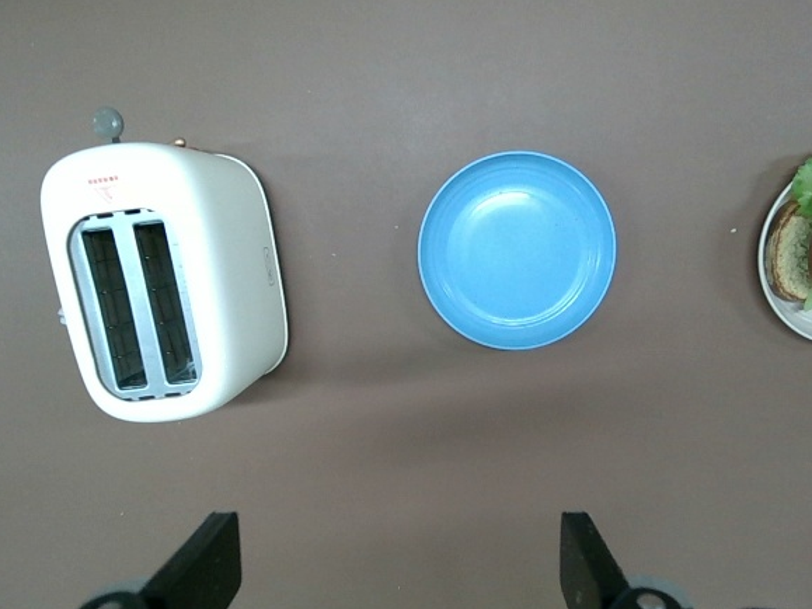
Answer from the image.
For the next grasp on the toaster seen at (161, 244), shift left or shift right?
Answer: left
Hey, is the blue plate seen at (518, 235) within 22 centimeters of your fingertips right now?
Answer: no
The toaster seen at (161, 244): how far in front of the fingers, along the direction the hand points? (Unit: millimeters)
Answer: about 280 millimeters
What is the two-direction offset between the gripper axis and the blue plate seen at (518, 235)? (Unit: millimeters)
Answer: right by 93 millimeters, up by 111 millimeters
